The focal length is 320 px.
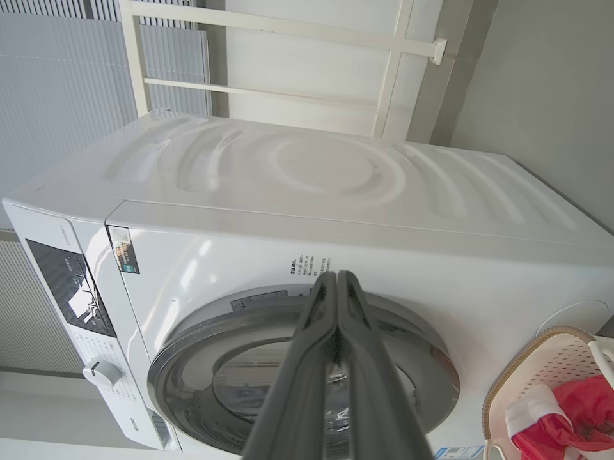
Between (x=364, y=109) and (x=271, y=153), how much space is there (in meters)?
0.756

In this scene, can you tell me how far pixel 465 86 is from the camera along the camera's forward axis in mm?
1013

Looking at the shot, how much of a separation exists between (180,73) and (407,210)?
37.90 inches

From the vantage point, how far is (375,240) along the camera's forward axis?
380mm

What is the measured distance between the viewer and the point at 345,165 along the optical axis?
0.589m

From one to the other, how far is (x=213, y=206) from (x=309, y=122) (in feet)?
2.975

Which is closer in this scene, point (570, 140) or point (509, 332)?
point (509, 332)

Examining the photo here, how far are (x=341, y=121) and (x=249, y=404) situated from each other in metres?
1.033

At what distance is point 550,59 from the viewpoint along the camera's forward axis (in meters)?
0.655

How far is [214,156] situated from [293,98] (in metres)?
0.732

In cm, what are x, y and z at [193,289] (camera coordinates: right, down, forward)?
(-14.4, 7.7, 40.2)

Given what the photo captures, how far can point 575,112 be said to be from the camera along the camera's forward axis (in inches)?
22.50

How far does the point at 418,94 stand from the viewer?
4.022 ft

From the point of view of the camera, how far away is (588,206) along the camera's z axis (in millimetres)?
514

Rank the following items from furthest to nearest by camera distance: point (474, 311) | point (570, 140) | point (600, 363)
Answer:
point (570, 140) → point (474, 311) → point (600, 363)

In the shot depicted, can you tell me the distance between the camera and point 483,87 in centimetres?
90.9

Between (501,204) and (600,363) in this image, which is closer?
(600,363)

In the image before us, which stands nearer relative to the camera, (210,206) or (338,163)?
(210,206)

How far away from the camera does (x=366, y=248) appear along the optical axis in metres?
0.367

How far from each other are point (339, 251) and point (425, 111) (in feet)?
3.280

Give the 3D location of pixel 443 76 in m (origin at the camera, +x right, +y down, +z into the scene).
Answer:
(0.444, -0.500, 1.031)

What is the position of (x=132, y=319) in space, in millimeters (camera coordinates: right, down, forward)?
(-238, 122, 432)

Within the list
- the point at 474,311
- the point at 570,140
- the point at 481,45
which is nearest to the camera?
the point at 474,311
